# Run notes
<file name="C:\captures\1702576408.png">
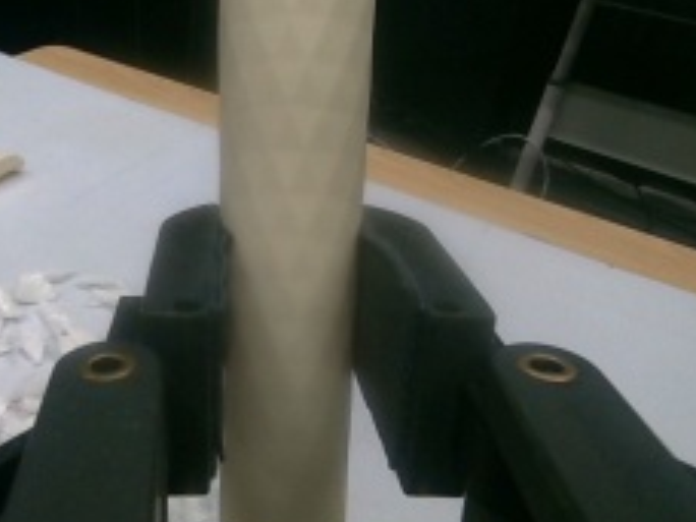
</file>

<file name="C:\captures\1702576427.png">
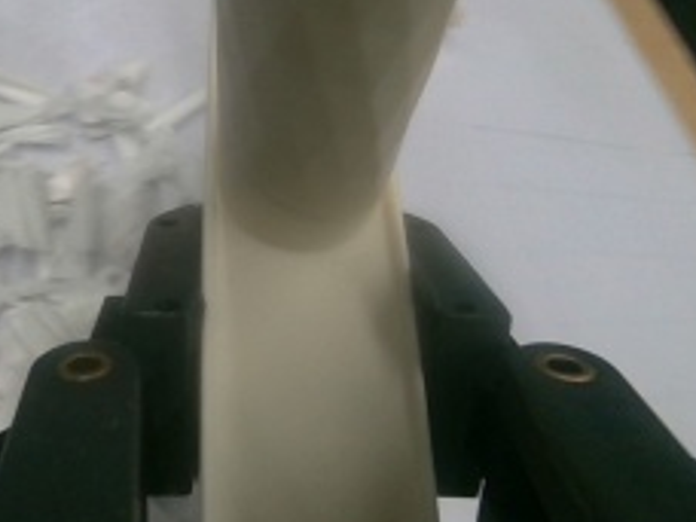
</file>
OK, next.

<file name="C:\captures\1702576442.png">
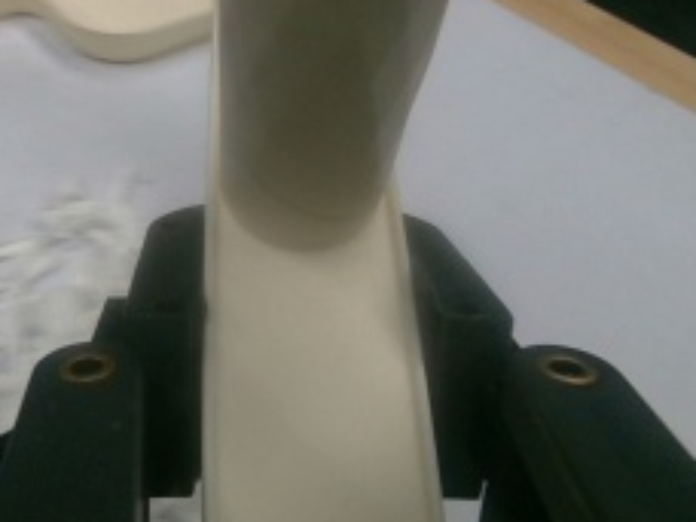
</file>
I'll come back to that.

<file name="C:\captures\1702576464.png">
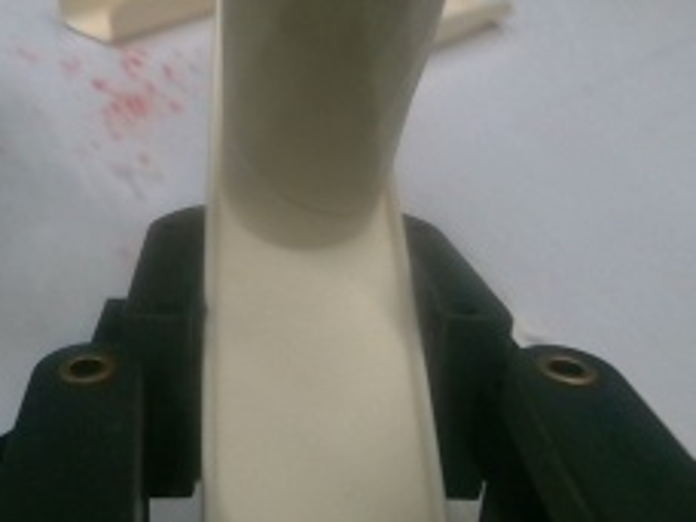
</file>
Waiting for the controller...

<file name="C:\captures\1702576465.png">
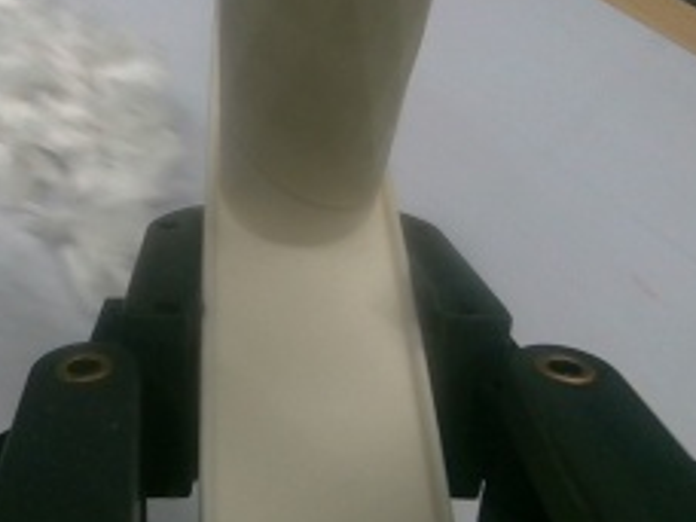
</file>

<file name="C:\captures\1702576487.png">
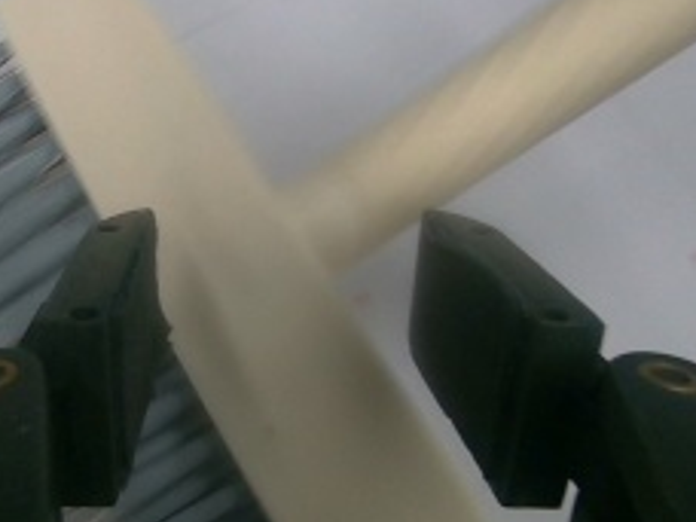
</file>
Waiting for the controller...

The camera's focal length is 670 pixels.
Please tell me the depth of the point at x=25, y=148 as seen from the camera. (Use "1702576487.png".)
The estimated depth of the point at x=25, y=148 from the camera is 5.8 in.
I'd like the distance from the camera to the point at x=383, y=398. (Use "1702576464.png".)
From the lens, the point at x=383, y=398 is about 3.2 in away.
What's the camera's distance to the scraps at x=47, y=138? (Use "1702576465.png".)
In camera coordinates, the scraps at x=47, y=138 has a depth of 9.5 in.
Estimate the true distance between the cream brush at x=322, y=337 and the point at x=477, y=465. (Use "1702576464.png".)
In the real scene, the cream brush at x=322, y=337 and the point at x=477, y=465 are separated by 0.9 in, point to point.
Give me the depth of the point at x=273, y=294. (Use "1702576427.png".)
Along the camera's viewing axis, the point at x=273, y=294 is 3.5 in out.
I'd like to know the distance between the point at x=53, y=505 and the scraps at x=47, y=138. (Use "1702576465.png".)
Taking depth into account, the point at x=53, y=505 and the scraps at x=47, y=138 are 8.7 in apart.
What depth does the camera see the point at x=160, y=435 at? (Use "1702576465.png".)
In camera coordinates, the point at x=160, y=435 has a depth of 3.0 in.
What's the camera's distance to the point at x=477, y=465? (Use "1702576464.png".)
The point at x=477, y=465 has a depth from the camera of 3.3 in.
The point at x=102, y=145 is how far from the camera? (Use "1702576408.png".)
The point at x=102, y=145 is at a depth of 19.3 in.
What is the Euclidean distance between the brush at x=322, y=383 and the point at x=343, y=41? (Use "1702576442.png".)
Measured in 3D, the distance from the brush at x=322, y=383 to the point at x=343, y=41 is 1.6 in.
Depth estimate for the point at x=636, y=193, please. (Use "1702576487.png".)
The estimated depth of the point at x=636, y=193 from the camera is 8.6 in.
